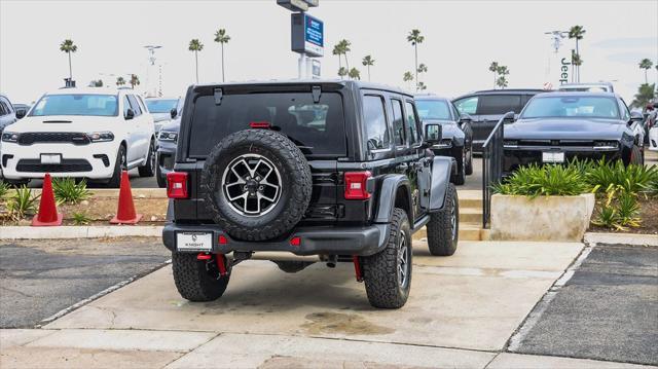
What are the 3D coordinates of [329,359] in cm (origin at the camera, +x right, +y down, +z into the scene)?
(0, 116, 640)

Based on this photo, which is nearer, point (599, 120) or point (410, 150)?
point (410, 150)

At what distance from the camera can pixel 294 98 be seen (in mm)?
7582

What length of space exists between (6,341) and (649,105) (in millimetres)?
33270

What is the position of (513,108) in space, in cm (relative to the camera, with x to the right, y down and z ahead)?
(464, -191, 2423)

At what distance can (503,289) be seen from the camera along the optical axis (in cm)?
873

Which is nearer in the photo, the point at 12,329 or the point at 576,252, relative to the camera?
the point at 12,329

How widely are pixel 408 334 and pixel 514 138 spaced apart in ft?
24.6

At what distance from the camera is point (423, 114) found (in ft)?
60.4

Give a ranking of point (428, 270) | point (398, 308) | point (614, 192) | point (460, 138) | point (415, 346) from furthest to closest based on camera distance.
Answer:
point (460, 138) > point (614, 192) > point (428, 270) > point (398, 308) > point (415, 346)

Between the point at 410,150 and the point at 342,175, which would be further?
the point at 410,150

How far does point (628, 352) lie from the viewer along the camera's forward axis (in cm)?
650

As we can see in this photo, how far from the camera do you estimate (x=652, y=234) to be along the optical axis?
11.6m

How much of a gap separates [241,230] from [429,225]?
350 cm

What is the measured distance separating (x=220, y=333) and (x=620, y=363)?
2.86 m

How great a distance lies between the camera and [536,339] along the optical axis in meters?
6.86

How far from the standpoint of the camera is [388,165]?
7957 mm

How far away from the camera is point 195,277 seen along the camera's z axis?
8086mm

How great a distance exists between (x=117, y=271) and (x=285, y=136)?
3422 mm

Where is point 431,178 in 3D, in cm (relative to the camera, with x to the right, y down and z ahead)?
(106, -6, 998)

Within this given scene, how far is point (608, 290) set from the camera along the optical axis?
8.61m

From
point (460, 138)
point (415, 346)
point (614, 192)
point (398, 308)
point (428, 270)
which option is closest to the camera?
point (415, 346)

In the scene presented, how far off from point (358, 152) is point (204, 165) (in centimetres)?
118
